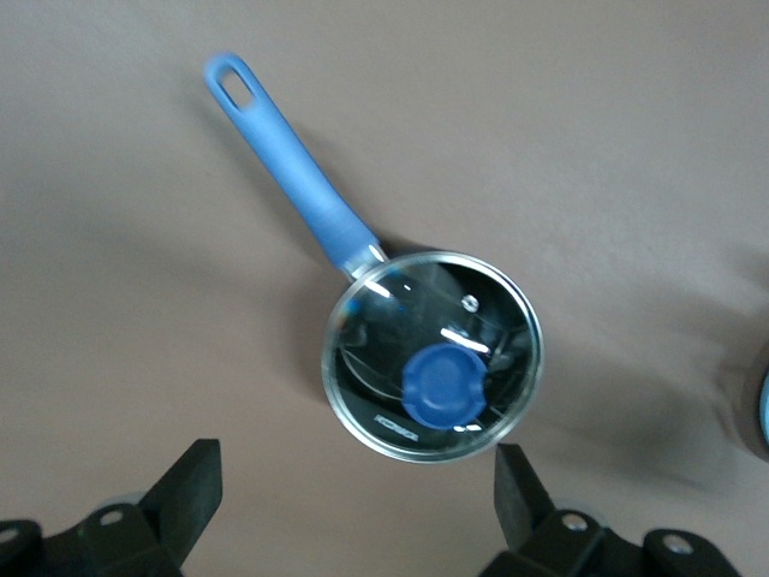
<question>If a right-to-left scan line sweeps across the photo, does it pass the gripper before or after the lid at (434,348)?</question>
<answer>after</answer>
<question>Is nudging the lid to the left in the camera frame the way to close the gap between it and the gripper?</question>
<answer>yes</answer>
